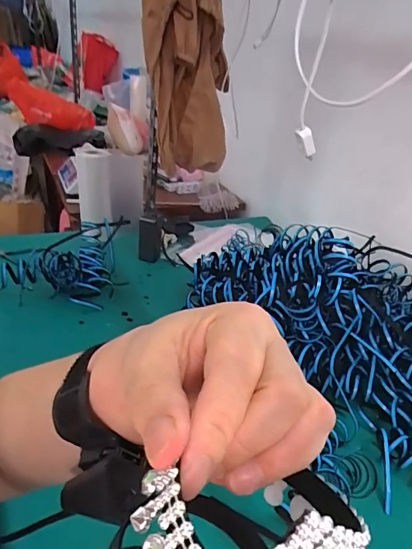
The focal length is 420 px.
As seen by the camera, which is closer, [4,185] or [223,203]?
[223,203]

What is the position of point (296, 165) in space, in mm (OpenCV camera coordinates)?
(295, -348, 1402)

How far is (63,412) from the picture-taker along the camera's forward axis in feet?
0.824

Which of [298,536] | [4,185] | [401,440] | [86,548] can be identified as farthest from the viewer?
[4,185]

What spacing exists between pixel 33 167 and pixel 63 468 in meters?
2.517

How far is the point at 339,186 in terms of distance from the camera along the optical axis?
4.581 feet

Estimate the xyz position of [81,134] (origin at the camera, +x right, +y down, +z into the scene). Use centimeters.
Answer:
(-62.3, -69.9, 225.5)

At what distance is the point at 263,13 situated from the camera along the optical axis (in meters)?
0.816

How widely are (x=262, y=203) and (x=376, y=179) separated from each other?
51.8 centimetres

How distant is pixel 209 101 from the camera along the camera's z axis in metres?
1.139

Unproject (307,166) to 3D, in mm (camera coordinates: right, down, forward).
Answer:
(328, -342, 1386)

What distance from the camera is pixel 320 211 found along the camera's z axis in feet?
5.053

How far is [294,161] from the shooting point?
4.543ft

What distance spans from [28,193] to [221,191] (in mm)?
1249

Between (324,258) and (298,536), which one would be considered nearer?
(298,536)

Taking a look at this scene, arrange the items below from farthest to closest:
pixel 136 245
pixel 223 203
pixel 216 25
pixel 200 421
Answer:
pixel 223 203, pixel 136 245, pixel 216 25, pixel 200 421

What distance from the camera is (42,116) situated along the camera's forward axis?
231.3 cm

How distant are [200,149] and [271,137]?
0.901ft

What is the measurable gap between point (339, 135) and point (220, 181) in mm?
702

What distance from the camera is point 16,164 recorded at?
8.148ft

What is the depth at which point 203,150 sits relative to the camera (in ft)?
3.918

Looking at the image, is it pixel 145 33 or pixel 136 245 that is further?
pixel 136 245

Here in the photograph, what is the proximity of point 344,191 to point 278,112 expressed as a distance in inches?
14.21
